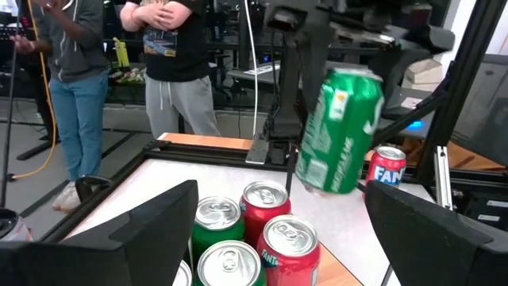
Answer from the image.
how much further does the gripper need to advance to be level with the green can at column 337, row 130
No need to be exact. In the gripper's forward direction, the gap from the tips to the green can at column 337, row 130 measures 5 in.
